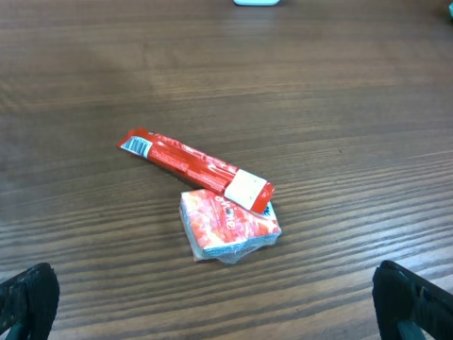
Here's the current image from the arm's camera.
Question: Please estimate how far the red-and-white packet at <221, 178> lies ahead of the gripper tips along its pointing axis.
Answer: Close to 6.1 in.

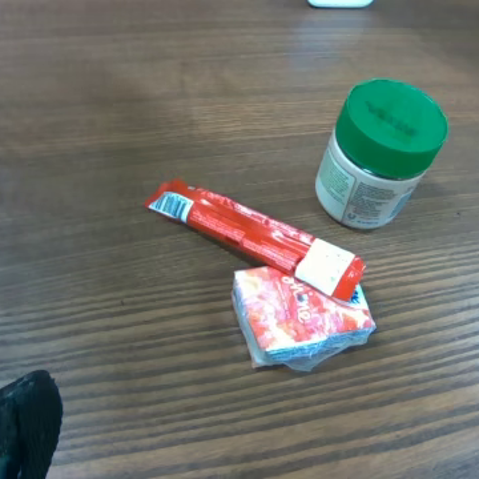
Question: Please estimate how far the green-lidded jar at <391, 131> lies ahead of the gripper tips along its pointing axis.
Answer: Close to 7.3 in.

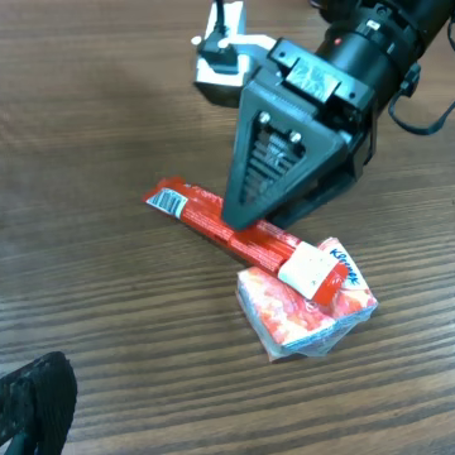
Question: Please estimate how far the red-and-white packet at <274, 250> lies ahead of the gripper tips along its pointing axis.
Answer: Close to 6.0 in.

